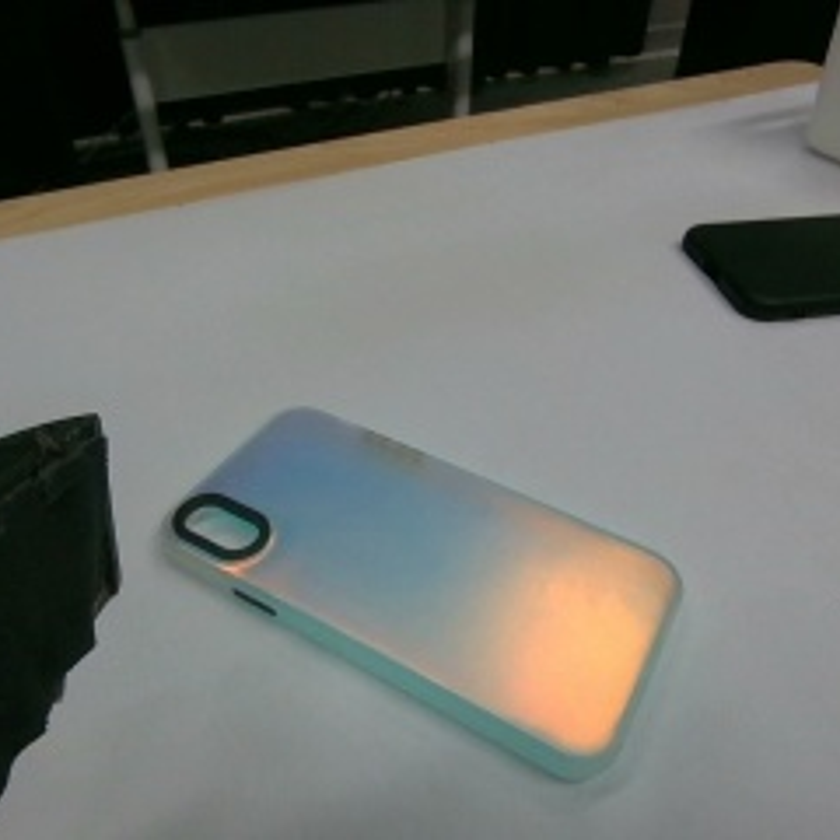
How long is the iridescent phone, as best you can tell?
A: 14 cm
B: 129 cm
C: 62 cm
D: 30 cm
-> A: 14 cm
